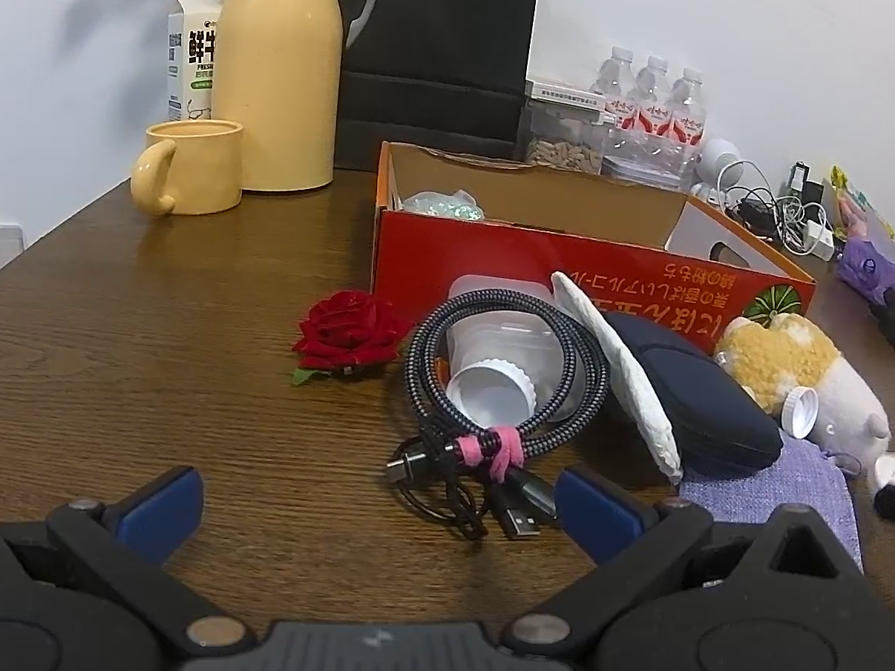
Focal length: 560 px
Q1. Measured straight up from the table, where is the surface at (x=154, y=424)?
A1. 0.000 metres

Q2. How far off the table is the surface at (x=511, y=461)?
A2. 0.019 metres

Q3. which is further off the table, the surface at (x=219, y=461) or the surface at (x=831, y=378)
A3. the surface at (x=831, y=378)

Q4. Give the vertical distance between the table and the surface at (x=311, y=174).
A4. 0.020 metres

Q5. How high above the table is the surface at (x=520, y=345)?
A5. 0.041 metres

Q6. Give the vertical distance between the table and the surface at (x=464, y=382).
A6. 0.030 metres

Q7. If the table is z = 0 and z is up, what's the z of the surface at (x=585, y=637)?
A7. 0.105 metres

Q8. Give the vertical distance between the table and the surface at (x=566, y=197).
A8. 0.042 metres

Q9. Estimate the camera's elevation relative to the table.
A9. 0.163 metres

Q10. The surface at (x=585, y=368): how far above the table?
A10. 0.043 metres

